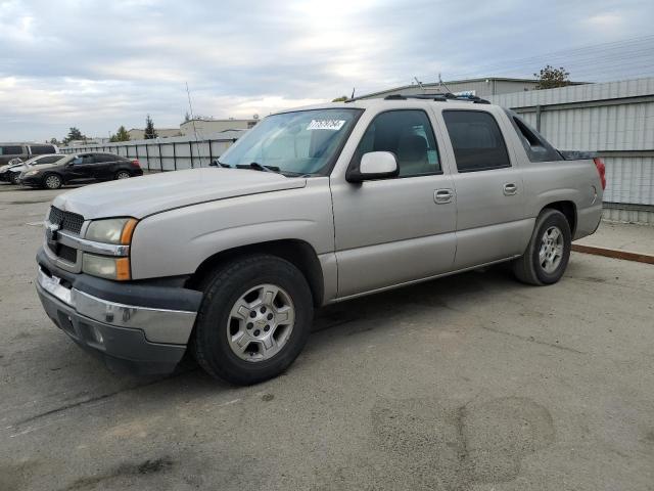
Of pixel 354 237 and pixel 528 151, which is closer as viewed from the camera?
pixel 354 237

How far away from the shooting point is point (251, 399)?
11.2 ft

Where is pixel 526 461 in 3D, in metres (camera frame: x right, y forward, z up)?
(0.97, 2.71, -1.05)

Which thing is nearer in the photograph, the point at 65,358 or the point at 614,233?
the point at 65,358

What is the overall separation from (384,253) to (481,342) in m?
1.03

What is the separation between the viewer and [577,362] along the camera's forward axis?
3.88 m

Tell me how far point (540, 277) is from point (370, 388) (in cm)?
289

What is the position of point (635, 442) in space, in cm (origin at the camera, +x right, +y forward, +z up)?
(159, 288, -102)

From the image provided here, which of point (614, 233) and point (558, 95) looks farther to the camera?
point (558, 95)

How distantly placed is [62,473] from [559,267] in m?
4.93

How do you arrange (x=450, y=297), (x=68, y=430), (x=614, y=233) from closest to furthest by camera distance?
(x=68, y=430) < (x=450, y=297) < (x=614, y=233)

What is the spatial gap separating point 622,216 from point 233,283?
8089 millimetres

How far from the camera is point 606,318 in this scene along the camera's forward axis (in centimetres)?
479

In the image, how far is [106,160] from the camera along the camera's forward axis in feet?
78.8

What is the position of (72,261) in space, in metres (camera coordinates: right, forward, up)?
(-1.55, 3.39, -0.10)

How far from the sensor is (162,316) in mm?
3100

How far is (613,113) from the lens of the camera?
9148 millimetres

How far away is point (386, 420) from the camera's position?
3.12 meters

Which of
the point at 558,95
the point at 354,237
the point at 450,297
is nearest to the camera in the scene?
the point at 354,237

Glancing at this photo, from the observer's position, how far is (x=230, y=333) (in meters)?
3.42

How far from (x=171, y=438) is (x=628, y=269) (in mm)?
5684

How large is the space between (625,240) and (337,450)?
651cm

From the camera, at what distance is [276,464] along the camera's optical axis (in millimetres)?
2740
